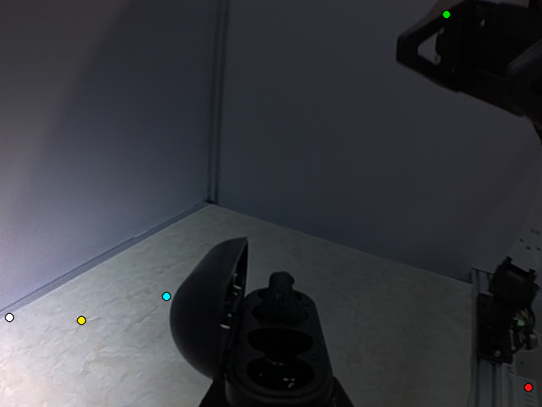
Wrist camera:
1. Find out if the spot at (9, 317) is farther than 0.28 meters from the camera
yes
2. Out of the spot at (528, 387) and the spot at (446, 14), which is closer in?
the spot at (446, 14)
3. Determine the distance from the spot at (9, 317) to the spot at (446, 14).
~0.695 meters
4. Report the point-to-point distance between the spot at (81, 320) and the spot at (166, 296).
~0.158 meters
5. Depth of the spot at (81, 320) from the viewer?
~0.510 meters
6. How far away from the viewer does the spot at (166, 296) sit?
~0.600 meters
